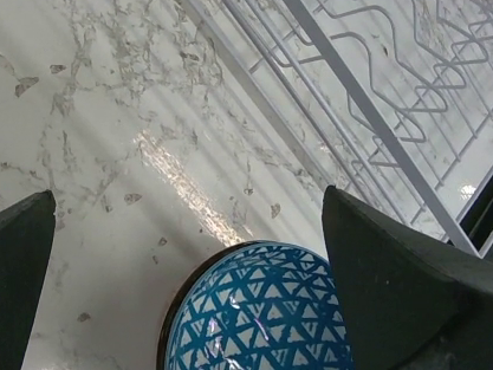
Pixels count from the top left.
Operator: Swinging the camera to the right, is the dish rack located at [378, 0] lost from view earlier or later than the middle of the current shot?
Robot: later
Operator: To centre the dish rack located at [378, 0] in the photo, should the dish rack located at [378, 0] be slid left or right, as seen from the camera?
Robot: left
